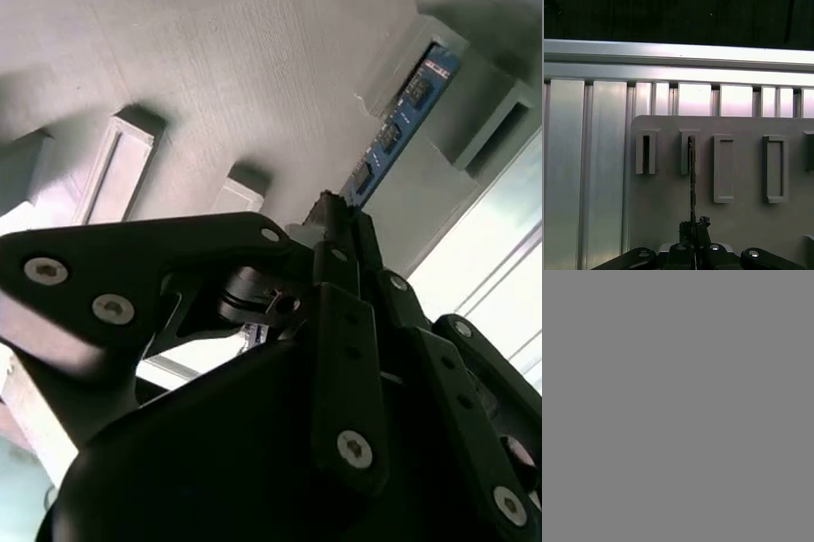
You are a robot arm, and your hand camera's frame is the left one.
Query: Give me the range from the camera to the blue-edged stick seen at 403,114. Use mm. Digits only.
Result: 151
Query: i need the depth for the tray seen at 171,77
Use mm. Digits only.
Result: 172
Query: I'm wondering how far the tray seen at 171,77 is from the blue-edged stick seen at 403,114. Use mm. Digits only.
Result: 88
